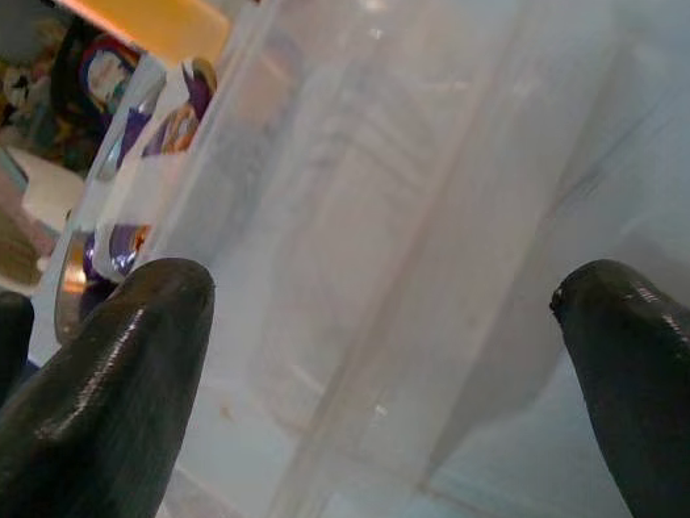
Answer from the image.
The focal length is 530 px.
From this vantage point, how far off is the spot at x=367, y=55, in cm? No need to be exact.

19 centimeters

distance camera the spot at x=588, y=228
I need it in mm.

114 millimeters

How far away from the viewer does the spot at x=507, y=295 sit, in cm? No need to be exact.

12 centimeters

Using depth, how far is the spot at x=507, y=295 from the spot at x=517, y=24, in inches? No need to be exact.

3 inches

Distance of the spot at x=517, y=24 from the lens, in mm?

147 millimeters

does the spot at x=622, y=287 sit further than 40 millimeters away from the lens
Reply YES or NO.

YES

